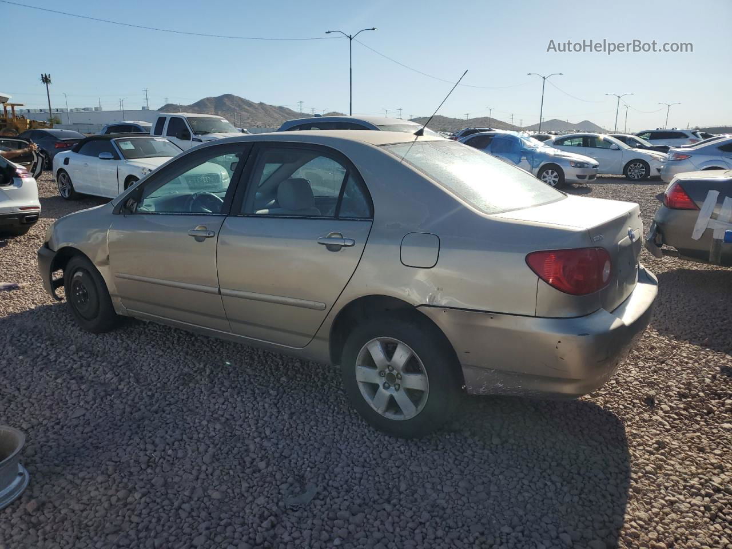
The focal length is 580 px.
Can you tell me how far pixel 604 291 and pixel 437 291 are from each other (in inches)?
32.7

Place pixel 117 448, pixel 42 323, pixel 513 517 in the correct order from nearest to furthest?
1. pixel 513 517
2. pixel 117 448
3. pixel 42 323

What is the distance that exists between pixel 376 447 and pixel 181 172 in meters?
2.38

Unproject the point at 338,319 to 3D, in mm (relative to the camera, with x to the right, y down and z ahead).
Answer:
(-160, 263, 3355)

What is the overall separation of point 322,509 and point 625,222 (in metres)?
2.24

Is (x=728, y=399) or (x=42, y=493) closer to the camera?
(x=42, y=493)

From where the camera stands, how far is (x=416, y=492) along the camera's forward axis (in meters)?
2.85

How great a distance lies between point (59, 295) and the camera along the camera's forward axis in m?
5.96

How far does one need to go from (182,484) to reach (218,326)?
4.13 feet

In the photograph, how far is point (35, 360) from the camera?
434 centimetres

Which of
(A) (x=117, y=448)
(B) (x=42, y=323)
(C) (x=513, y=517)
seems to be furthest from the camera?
(B) (x=42, y=323)

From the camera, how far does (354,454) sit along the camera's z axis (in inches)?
124

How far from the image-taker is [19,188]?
8391 mm

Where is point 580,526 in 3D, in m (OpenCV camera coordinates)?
(0.96, 1.13, 2.60)

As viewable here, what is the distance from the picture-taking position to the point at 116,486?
288 cm

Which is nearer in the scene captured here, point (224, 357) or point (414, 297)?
point (414, 297)

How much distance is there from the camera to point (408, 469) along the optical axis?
3021mm

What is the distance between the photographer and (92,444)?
128 inches

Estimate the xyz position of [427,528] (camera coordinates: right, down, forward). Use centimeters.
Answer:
(27, 113, 259)

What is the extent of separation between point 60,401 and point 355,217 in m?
2.27

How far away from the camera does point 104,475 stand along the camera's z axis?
296 centimetres

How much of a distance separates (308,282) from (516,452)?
149 centimetres

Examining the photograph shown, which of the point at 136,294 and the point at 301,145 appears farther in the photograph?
the point at 136,294
